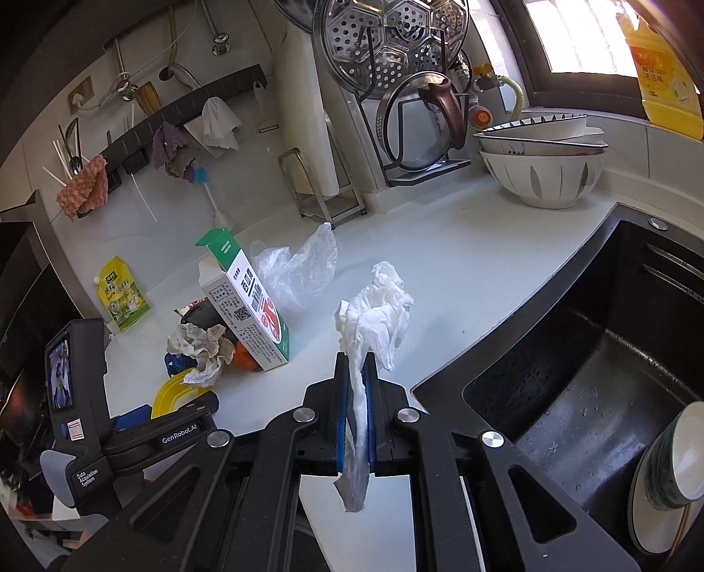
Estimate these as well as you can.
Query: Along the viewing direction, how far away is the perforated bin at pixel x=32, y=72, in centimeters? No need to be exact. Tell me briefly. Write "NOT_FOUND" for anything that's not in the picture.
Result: NOT_FOUND
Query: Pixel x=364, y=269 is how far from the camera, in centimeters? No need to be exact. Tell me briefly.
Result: The range from the camera to pixel x=364, y=269 is 33 cm.
